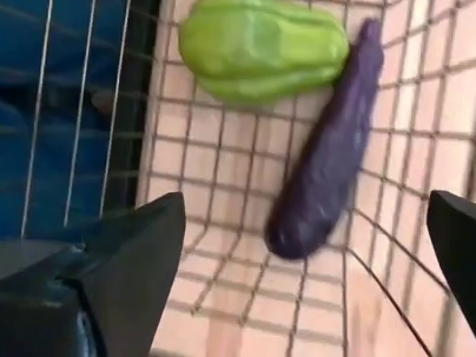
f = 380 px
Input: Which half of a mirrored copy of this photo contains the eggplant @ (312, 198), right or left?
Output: left
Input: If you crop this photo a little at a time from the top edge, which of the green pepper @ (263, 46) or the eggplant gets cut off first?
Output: the green pepper
